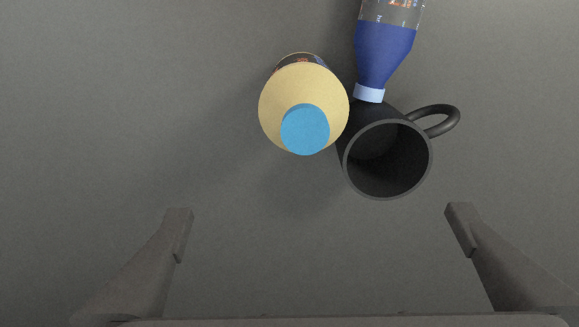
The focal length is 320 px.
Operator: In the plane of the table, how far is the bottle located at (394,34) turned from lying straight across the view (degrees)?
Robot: 80°
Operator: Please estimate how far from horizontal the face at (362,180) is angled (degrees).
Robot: 90°
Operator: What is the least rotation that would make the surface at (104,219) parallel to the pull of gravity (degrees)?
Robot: 90°
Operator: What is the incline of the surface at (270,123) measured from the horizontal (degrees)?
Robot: 58°
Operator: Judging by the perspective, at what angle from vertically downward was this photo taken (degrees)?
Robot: 23°
